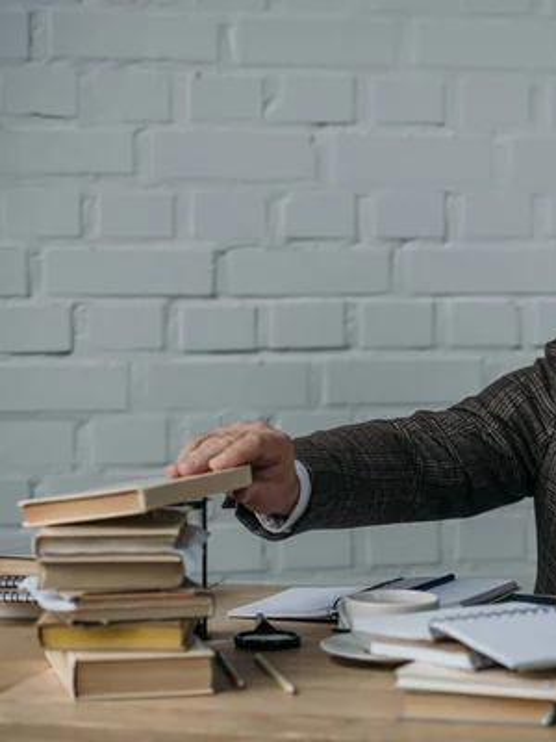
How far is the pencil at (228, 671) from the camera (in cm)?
234.0
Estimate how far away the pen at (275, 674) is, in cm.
232.6
